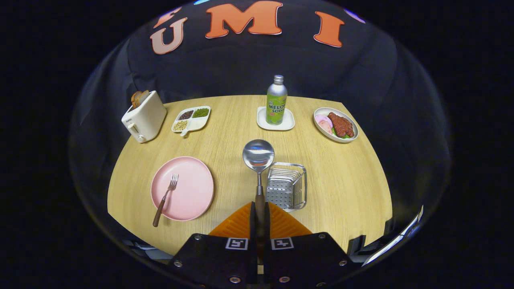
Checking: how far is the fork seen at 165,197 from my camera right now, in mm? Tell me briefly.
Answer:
The fork seen at 165,197 sits 255 mm from the camera.
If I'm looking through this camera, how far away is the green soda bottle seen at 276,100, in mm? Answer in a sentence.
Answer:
From where the picture was taken, the green soda bottle seen at 276,100 is about 348 mm away.
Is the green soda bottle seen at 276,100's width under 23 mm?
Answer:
No.
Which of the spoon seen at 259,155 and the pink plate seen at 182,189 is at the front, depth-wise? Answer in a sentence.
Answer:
Of the pink plate seen at 182,189 and the spoon seen at 259,155, the one nearer the lens is the spoon.
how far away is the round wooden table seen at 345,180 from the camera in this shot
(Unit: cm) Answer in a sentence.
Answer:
Seen from the camera, the round wooden table seen at 345,180 lies at a depth of 31.1 cm.
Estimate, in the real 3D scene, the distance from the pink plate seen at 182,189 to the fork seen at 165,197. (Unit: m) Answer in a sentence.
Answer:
The 3D distance between the pink plate seen at 182,189 and the fork seen at 165,197 comes to 0.060 m.
